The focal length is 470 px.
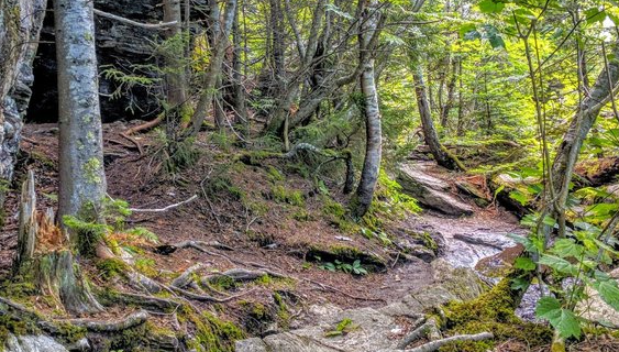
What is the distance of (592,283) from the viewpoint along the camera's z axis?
95.4 inches

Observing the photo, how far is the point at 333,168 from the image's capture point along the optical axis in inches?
397

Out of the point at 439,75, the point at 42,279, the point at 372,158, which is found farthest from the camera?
the point at 439,75

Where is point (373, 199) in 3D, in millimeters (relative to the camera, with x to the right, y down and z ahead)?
(1393, 504, 10301)

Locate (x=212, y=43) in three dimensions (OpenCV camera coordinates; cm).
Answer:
(-165, -227, 796)

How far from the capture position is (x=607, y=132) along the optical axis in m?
3.44

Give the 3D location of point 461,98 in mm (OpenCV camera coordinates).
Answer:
(6414, -3287, 19665)

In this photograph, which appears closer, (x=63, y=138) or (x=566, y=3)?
(x=566, y=3)

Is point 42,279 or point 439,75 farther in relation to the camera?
point 439,75

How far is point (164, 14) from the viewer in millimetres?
9178

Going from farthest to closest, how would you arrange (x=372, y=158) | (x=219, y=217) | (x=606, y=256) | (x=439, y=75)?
(x=439, y=75)
(x=372, y=158)
(x=219, y=217)
(x=606, y=256)

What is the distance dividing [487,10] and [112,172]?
258 inches

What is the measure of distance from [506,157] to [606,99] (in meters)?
12.4

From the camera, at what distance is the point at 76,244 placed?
4.17 metres

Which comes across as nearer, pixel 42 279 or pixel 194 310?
pixel 42 279

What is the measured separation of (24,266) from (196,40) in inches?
255

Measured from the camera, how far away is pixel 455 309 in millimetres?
3978

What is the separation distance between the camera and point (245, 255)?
658 centimetres

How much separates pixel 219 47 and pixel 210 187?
88.0 inches

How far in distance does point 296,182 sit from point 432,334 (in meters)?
5.88

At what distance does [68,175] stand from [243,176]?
13.9ft

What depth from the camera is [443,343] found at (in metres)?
3.23

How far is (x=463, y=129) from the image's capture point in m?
19.3
